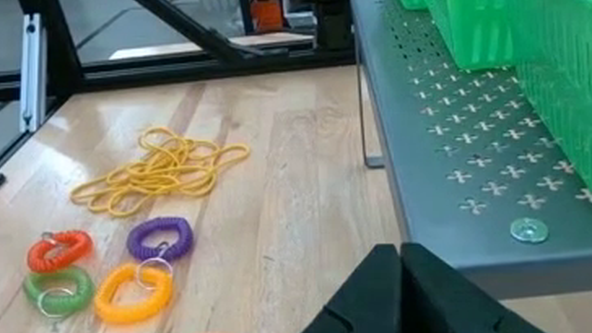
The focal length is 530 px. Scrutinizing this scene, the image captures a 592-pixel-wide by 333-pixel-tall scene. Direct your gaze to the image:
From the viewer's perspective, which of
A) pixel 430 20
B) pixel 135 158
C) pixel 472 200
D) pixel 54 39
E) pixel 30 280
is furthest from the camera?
pixel 54 39

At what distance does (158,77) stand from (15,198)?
27.1cm

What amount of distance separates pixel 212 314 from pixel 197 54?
47.2cm

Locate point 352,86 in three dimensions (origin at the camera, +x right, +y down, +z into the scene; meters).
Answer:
(0.069, -0.096, 0.634)

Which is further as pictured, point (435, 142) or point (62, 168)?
point (62, 168)

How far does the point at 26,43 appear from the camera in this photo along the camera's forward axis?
671mm

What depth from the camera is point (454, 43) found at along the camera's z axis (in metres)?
0.219

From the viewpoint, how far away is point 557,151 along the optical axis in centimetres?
15.5

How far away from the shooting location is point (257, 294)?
346mm

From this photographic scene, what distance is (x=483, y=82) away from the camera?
21.1 cm

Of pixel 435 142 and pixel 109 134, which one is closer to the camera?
pixel 435 142

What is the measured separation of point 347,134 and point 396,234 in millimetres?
172

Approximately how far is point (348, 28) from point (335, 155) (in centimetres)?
25.8

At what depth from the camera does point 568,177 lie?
14.2 cm

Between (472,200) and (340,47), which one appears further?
(340,47)

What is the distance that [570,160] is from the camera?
0.483ft

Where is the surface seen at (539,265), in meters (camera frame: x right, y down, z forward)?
(0.057, 0.023, 0.118)

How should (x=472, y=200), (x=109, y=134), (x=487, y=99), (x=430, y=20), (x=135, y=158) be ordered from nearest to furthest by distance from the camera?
(x=472, y=200) → (x=487, y=99) → (x=430, y=20) → (x=135, y=158) → (x=109, y=134)

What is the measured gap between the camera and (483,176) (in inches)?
5.90

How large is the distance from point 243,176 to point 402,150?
1.052 ft

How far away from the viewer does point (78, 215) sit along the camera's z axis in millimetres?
460

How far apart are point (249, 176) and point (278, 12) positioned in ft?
7.974

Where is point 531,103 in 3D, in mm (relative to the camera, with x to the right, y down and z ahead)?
(84, -23, 182)
